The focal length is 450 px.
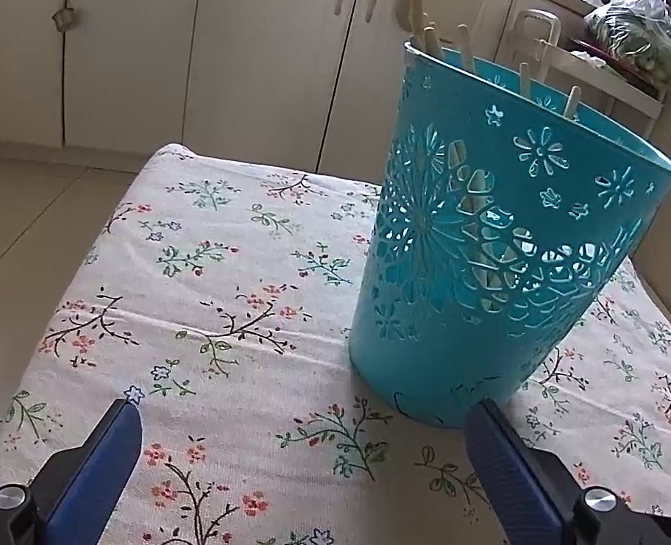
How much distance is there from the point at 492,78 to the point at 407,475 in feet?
0.687

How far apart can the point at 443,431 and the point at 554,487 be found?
14.7cm

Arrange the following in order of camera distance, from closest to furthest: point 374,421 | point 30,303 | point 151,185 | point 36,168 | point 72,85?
1. point 374,421
2. point 151,185
3. point 30,303
4. point 72,85
5. point 36,168

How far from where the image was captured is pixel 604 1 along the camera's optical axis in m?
1.017

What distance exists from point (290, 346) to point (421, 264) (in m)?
0.094

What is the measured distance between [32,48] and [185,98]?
49.2 centimetres

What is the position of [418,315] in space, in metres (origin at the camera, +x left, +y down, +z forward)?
(-0.035, 0.018, 0.189)

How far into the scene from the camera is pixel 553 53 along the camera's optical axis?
76.7 cm

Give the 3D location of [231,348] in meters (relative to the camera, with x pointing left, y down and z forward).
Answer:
(0.053, 0.039, 0.227)

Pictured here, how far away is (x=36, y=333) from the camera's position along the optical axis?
2.283 ft

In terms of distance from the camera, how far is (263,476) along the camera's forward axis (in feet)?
0.570

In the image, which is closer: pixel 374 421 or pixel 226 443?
pixel 226 443

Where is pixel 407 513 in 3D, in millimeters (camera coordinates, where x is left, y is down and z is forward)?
(-33, 103, 174)

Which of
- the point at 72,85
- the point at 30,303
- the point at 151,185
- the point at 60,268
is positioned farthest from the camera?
the point at 72,85

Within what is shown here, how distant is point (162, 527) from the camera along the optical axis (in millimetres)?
142

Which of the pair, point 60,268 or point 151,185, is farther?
point 60,268

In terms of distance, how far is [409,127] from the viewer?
168 mm

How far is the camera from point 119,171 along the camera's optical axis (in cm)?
118.8

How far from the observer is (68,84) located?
3.318ft

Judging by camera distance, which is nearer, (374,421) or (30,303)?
(374,421)

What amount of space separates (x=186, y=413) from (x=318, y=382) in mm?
69

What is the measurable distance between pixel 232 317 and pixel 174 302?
0.112 ft

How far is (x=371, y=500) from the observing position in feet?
0.580
